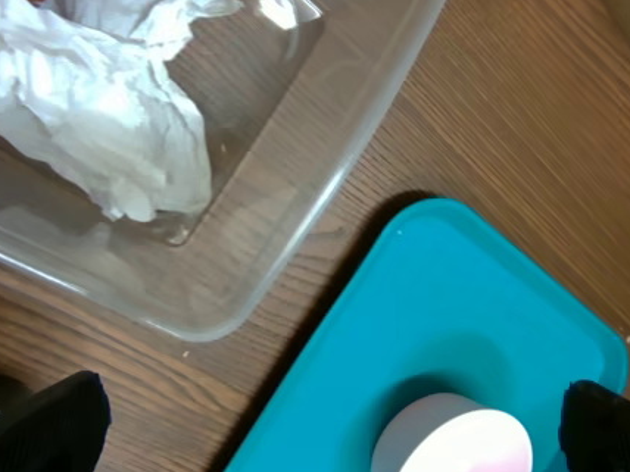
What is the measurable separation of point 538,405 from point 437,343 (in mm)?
131

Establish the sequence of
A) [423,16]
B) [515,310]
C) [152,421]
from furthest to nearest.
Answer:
[515,310], [152,421], [423,16]

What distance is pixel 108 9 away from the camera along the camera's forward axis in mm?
223

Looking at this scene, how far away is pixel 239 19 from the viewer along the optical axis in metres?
0.255

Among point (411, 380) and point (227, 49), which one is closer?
point (227, 49)

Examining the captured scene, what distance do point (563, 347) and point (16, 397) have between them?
15.37 inches

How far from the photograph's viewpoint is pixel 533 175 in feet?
1.154

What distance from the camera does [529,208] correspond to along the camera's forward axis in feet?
1.171

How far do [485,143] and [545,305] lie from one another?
0.479ft

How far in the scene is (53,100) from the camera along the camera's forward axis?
0.600ft

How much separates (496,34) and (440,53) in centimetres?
4.7

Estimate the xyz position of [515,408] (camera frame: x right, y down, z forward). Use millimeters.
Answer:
(167, 143, 390)

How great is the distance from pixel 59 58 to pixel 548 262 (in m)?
0.354

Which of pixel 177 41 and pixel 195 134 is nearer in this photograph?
pixel 177 41

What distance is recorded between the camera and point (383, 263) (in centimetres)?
31.5

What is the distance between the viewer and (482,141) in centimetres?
32.9

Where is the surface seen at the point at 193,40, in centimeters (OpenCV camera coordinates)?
(-6.3, -10.2, 24.9)

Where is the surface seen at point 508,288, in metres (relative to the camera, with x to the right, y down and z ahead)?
(0.148, 0.041, 0.360)

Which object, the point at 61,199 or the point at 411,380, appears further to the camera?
the point at 411,380

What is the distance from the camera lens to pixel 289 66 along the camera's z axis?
270 mm

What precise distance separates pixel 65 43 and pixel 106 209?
80 mm

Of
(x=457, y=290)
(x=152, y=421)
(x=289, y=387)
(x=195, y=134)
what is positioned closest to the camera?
(x=195, y=134)

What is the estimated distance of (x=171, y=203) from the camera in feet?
0.820
